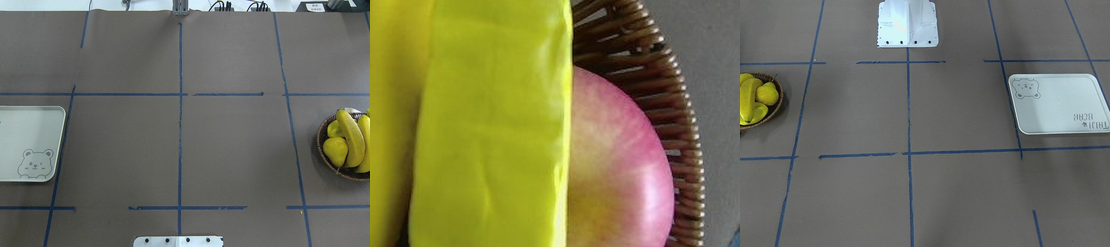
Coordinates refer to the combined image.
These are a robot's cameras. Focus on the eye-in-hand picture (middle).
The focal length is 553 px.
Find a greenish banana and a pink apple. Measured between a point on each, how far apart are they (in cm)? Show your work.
Greenish banana: pixel (493, 121), depth ≈ 11.7 cm
Pink apple: pixel (613, 205), depth ≈ 14.7 cm
Difference across the image ≈ 4.1 cm
Depth difference = 14.7 − 11.7 = 3.0 cm
Distance = √(difference across the image² + depth difference²) = √(4.1² + 3.0²) = 5.1 cm
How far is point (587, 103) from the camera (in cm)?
15.1
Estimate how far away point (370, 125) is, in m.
0.136
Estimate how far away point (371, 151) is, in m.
0.133
